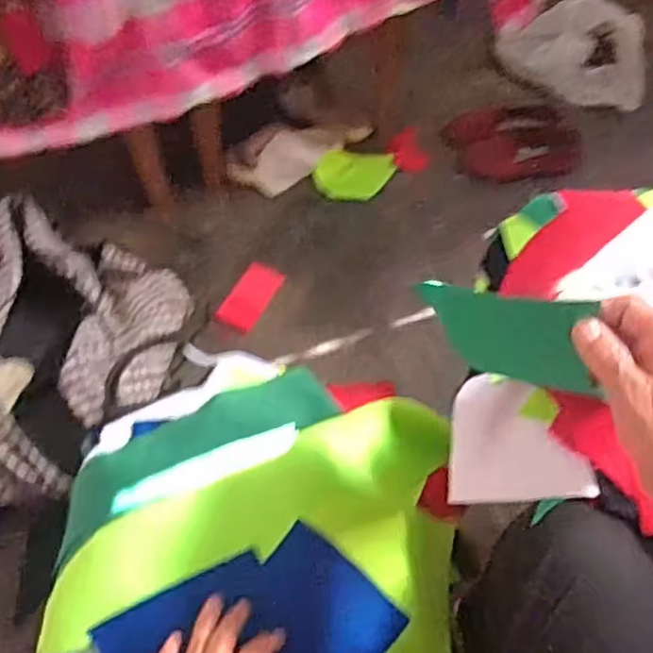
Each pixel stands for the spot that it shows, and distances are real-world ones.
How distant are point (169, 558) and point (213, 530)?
4.3cm

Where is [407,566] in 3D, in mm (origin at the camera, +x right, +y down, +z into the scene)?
(71, 211, 605)

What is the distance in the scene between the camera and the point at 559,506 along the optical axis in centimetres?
52.6

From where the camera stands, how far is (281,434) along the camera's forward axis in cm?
63.6

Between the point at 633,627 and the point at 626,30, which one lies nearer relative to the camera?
the point at 633,627

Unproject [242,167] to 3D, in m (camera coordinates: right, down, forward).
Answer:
(-0.158, -0.297, 1.284)

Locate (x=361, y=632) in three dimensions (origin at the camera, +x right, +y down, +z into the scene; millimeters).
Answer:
(29, 253, 568)

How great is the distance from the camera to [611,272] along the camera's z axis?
0.60 metres

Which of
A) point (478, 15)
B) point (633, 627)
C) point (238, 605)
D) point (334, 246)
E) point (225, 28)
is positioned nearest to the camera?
point (633, 627)

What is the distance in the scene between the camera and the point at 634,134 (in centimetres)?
155.7

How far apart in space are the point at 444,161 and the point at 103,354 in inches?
31.28

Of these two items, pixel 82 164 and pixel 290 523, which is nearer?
pixel 290 523

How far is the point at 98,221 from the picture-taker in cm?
119.7

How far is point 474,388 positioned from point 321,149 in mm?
865

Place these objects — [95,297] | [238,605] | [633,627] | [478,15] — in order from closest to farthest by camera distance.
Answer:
[633,627]
[238,605]
[95,297]
[478,15]

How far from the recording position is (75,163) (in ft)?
3.76

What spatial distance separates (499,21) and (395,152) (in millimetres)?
309

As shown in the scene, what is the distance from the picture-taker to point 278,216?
51.03 inches

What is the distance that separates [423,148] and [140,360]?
2.484ft

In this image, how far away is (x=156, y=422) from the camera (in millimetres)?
663

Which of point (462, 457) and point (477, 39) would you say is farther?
point (477, 39)

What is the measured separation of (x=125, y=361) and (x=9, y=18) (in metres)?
0.46

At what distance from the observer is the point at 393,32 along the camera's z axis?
4.401 feet
